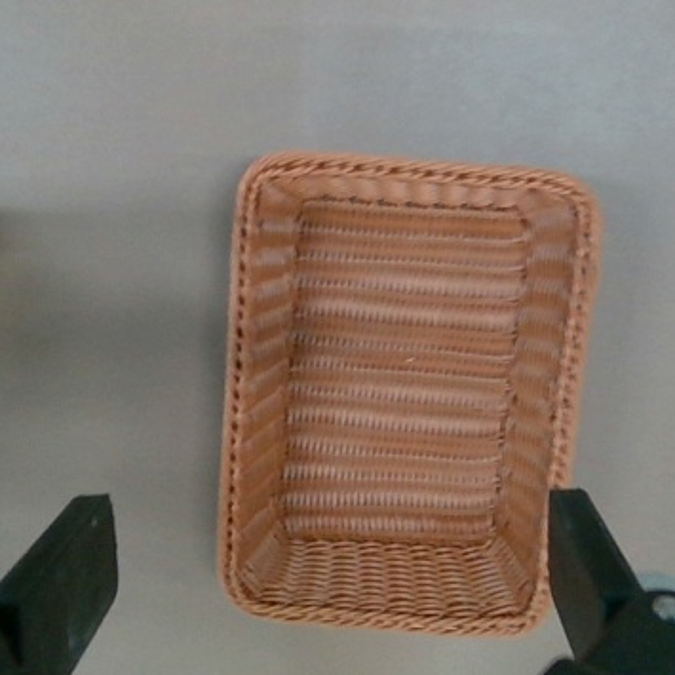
(1) Please work out how wide the basket is. Use centimeters.
Solution: 24 cm
